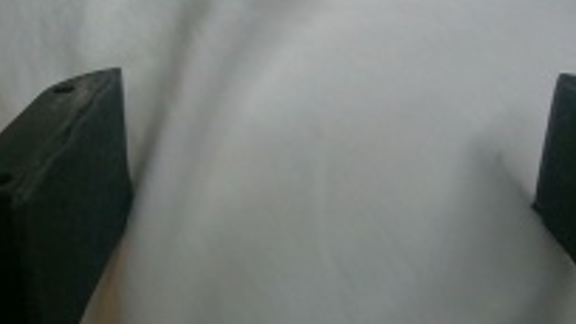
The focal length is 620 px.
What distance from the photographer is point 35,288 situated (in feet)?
0.236

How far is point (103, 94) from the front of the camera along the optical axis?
0.092 meters

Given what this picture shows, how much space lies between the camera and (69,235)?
8.1 cm

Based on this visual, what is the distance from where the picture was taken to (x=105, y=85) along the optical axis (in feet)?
0.311
